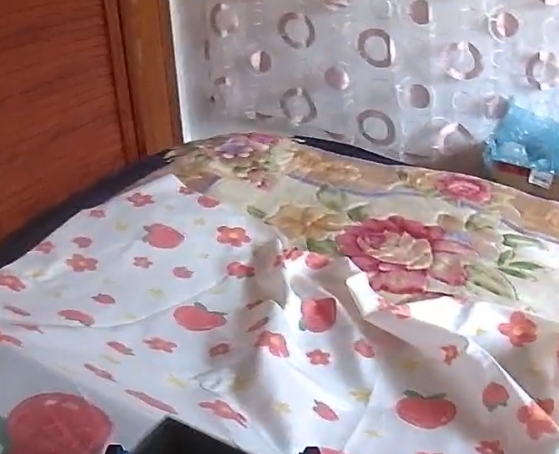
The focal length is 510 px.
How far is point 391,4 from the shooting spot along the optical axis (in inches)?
68.42

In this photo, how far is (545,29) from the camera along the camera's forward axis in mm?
1548

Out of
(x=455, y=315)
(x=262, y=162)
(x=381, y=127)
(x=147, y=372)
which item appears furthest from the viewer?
(x=381, y=127)

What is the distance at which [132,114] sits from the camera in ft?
4.171

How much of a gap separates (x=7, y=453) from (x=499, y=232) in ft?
3.350

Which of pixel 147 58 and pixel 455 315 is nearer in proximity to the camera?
pixel 455 315

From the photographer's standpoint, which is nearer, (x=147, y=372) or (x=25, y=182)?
(x=147, y=372)

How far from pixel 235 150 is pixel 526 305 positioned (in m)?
0.804

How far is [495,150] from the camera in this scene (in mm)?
1728

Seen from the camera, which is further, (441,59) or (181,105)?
(181,105)

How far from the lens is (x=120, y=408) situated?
28.2 cm

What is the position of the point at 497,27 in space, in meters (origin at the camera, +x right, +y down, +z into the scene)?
(0.780, -0.739, 1.621)

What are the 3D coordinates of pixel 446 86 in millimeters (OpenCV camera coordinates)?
(620, -542, 1799)

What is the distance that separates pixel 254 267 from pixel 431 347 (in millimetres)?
362

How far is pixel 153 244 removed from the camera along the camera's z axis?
0.914m

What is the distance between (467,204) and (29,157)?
96.8 cm

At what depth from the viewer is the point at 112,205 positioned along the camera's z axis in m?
0.998

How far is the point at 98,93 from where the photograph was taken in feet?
3.790

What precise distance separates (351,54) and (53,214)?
1330mm

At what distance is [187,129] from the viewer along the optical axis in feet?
7.752

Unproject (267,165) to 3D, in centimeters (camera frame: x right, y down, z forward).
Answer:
(-2.9, -15.2, 126.7)

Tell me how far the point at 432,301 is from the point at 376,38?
133.2 centimetres

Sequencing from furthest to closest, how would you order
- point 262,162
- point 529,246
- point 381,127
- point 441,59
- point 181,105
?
1. point 181,105
2. point 381,127
3. point 441,59
4. point 262,162
5. point 529,246
